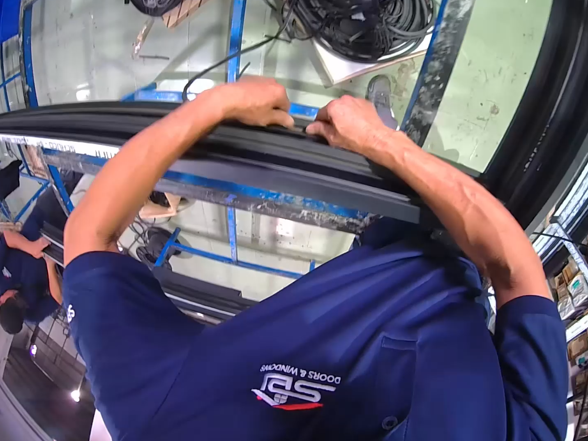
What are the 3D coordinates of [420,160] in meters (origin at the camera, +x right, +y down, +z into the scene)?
(0.148, -0.070, 0.264)

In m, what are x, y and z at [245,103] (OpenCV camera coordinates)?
(-0.064, -0.149, 0.296)

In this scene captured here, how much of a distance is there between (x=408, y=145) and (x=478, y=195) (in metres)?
0.108

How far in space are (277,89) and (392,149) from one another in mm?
180

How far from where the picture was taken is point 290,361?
17.8cm

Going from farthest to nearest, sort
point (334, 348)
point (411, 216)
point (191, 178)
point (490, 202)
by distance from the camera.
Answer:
1. point (191, 178)
2. point (411, 216)
3. point (490, 202)
4. point (334, 348)

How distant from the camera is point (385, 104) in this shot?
98.6 centimetres

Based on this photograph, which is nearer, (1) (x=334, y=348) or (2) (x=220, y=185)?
(1) (x=334, y=348)

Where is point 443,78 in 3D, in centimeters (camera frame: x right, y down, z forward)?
(22.9, -22.1, 29.6)

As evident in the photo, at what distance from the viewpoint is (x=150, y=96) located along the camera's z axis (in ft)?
3.368

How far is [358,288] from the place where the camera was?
25.2 cm

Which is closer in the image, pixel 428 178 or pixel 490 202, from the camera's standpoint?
pixel 490 202

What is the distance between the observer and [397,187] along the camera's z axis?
32.5 centimetres

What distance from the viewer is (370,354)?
0.576ft

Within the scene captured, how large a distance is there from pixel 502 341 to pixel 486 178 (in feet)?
1.112

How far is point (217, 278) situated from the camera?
236.0cm

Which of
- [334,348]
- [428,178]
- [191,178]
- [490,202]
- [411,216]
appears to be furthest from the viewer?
[191,178]

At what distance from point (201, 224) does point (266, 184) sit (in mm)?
1704

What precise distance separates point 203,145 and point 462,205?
33.6 centimetres

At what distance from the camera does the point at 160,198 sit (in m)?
1.564

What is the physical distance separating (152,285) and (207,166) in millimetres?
165

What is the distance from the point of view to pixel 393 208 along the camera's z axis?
0.308m

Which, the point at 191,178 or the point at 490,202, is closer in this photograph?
the point at 490,202
